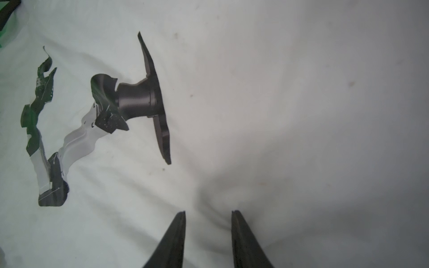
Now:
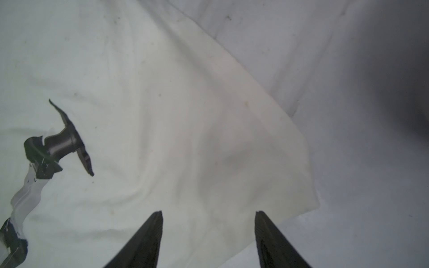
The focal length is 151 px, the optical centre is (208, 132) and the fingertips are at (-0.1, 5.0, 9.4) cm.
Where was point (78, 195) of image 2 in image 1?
[138, 174]
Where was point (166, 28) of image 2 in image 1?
out of view
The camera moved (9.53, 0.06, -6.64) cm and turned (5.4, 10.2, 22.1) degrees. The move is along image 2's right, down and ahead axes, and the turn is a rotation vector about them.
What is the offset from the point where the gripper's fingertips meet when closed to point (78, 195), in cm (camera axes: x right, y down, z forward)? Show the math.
Same point in image 1: (138, 174)
Lens distortion: small
With the camera's turn undone = (138, 174) rotated by (-5.4, -10.2, -22.1) degrees = (127, 227)
Shift in x = 127 - 78 = 49 px
Pixels from centre = 127 - 208 = -81 px
Depth = (focal length · move right - pixels from centre · move ahead) / shift = (151 · 9.53 - (-81) · (-6.64)) / 49 = (1439.03 - 537.84) / 49 = 901.19 / 49 = 18.4 cm
Right of the camera ≈ -15.9 cm
Down from the camera ≈ 7.2 cm
From the fingertips = (right, down, depth) - fingertips = (-15.9, 7.2, 18.4) - (-0.1, 5.0, 9.4) = (-15.8, 2.2, 9.0) cm
If I closed now, would that point be between the fingertips? no
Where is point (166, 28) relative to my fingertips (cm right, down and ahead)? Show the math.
Same point in image 1: out of view, so can't triangulate
Estimated depth ≈ 16.4 cm
Right of the camera ≈ -4.6 cm
Down from the camera ≈ -10.6 cm
From the fingertips = (right, down, depth) - fingertips = (-4.6, -10.6, 16.4) - (-0.1, 5.0, 9.4) = (-4.5, -15.6, 7.0) cm
If I closed now, would that point be between the fingertips? no
